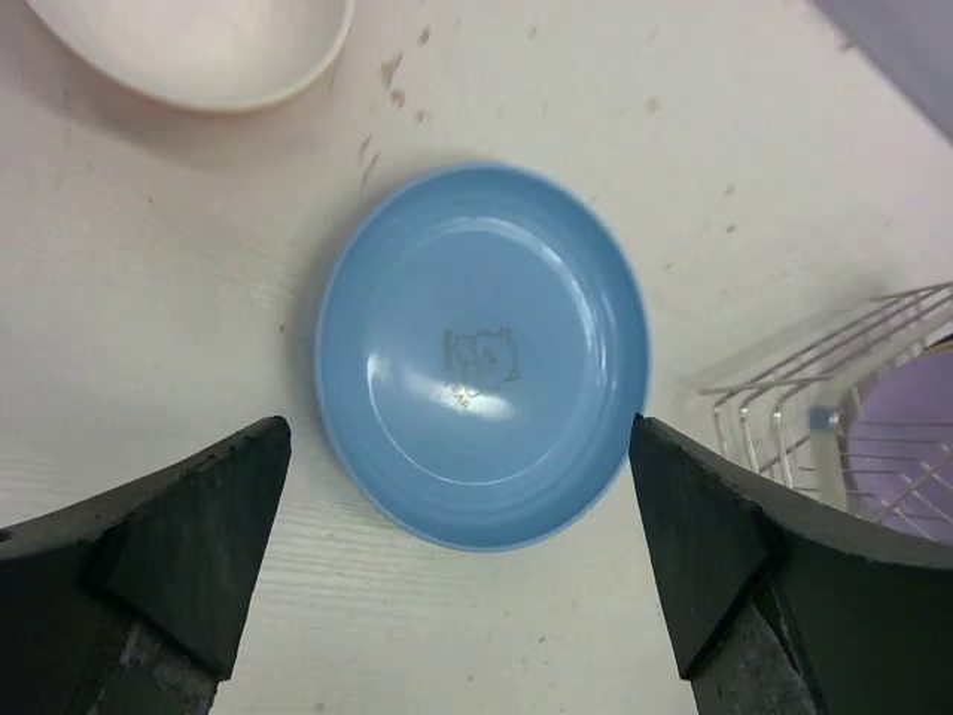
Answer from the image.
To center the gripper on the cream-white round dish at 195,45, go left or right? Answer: left
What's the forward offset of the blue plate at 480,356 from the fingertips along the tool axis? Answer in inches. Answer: 5.3 in
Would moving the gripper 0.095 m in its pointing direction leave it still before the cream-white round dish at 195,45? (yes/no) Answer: yes
